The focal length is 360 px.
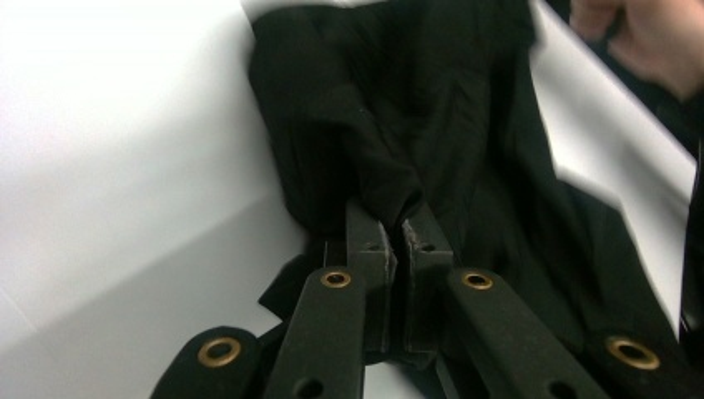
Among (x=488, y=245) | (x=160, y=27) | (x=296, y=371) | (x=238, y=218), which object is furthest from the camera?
(x=488, y=245)

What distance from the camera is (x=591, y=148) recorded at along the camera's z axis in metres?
0.35

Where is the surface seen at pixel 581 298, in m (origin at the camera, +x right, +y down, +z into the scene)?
(0.149, 0.064, 0.232)

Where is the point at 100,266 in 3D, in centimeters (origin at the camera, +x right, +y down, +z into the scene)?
(-8.9, 2.4, 12.7)

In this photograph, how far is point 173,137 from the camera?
16.0 cm

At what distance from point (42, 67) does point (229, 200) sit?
0.308 feet

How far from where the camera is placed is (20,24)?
153mm

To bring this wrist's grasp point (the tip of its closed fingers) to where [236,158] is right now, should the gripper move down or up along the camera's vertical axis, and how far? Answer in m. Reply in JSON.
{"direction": "up", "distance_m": 0.027}

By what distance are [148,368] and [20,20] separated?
0.512 ft

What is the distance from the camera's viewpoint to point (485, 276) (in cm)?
7.4

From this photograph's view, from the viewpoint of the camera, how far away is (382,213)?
0.323 ft

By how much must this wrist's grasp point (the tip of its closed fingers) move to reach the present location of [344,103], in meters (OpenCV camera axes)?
(-0.013, -0.045, 0.027)

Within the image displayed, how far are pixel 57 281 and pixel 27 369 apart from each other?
0.087 feet

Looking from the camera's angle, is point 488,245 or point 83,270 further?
point 488,245

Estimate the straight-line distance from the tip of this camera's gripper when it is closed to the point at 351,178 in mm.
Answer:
33

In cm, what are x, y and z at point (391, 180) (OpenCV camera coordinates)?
(1.1, -0.6, 10.5)

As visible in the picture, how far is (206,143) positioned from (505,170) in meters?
0.19

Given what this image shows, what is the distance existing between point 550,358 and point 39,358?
139mm

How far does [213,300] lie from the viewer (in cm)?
13.8

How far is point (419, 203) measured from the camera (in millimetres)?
104

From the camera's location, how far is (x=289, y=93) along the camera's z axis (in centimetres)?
16.1

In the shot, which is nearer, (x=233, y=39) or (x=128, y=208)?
(x=128, y=208)

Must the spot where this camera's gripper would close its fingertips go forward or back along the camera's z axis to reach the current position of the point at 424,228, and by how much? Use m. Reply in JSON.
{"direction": "back", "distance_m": 0.023}

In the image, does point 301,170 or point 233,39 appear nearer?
point 301,170

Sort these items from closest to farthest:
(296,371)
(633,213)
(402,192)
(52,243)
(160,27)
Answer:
(296,371), (402,192), (52,243), (160,27), (633,213)

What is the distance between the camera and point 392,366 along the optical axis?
159 mm

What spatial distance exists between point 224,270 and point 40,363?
6.0 cm
